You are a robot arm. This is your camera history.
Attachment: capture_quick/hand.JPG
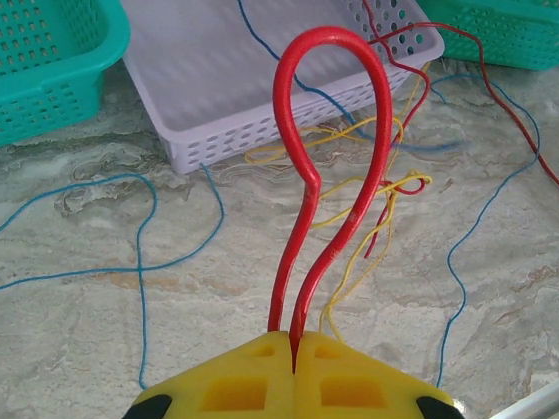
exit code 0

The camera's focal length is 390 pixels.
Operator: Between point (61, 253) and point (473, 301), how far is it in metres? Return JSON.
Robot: {"estimate_m": 0.346}
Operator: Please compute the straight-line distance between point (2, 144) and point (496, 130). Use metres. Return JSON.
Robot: {"estimate_m": 0.468}
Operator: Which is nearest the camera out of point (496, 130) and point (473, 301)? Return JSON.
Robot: {"estimate": "point (473, 301)"}
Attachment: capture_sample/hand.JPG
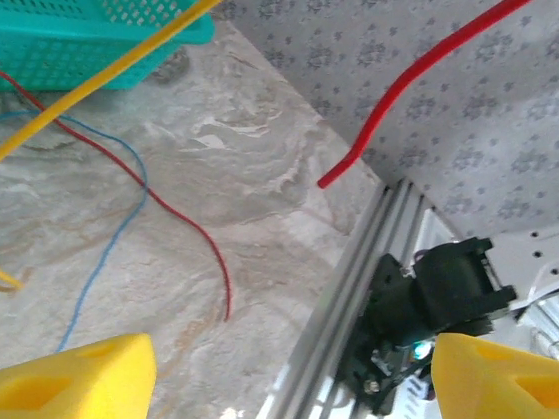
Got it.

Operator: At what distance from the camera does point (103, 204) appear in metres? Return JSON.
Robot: {"estimate_m": 0.327}
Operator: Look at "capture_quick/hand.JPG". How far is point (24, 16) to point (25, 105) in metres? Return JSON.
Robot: {"estimate_m": 0.146}
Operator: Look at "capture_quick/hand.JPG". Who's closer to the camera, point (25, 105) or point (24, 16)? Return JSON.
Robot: {"estimate": "point (25, 105)"}
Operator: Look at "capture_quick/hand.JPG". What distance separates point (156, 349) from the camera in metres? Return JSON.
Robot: {"estimate_m": 0.287}
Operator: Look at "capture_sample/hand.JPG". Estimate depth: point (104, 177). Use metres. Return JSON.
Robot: {"estimate_m": 0.340}
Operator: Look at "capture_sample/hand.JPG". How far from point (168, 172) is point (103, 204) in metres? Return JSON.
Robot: {"estimate_m": 0.075}
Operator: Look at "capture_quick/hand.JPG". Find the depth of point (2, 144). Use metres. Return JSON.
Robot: {"estimate_m": 0.306}
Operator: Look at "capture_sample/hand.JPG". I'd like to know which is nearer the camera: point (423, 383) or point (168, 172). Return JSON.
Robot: {"estimate": "point (168, 172)"}
